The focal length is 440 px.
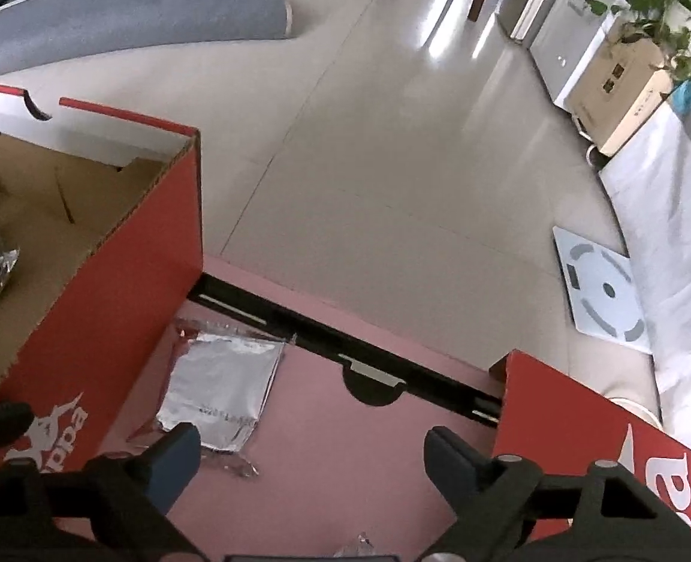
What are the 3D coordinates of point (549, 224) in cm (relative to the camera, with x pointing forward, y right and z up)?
(88.9, 44.0, 12.9)

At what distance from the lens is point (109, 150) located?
0.23 m

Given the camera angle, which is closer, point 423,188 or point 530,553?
point 530,553

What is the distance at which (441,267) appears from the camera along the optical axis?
0.72 metres

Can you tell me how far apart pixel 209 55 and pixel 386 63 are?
0.47 m

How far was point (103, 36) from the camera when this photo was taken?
33.20 inches

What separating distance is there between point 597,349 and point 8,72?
1.43 metres

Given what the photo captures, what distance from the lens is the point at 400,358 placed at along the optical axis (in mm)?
295

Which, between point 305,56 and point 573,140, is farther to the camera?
point 573,140

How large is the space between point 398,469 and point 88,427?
0.18 meters

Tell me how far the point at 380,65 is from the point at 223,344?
1.08 metres

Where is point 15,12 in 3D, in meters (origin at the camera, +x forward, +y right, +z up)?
(0.851, -0.922, 0.826)

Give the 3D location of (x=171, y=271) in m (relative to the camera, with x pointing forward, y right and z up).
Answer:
(0.241, -0.099, 0.007)

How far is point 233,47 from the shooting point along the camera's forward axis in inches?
39.16

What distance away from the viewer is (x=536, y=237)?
2.783ft

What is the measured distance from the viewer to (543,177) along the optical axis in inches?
39.33

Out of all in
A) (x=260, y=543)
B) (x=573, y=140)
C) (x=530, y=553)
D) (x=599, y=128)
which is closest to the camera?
(x=530, y=553)

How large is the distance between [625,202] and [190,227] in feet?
3.54

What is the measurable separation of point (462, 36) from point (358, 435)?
164.7cm

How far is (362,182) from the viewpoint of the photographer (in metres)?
0.79

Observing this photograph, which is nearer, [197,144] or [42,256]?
[197,144]

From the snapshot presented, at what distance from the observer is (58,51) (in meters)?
0.81

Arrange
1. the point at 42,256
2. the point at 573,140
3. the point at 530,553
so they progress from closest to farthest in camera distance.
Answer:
the point at 530,553 → the point at 42,256 → the point at 573,140
